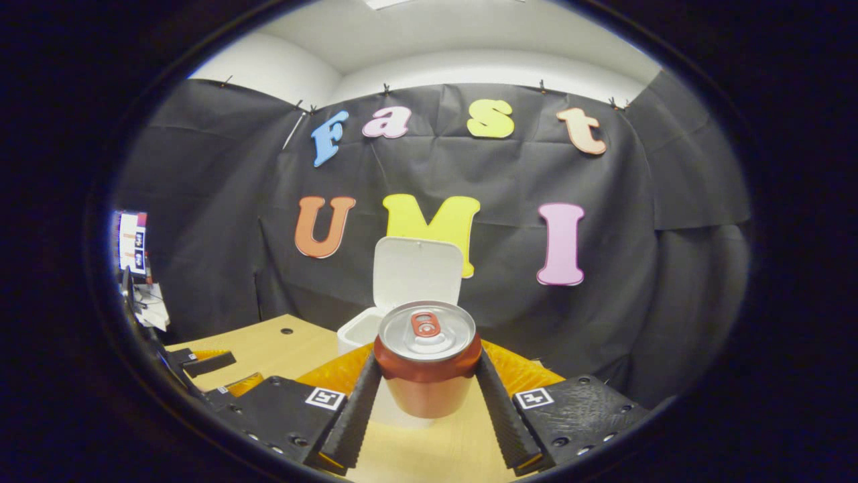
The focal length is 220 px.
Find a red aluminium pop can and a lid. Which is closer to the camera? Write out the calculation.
Red aluminium pop can: at (427, 347), depth ≈ 10.3 cm
Lid: at (418, 263), depth ≈ 45.7 cm
Comparison: 10.3 < 45.7
Closer: red aluminium pop can
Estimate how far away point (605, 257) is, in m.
0.549
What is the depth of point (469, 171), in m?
0.729
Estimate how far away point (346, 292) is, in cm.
79.5
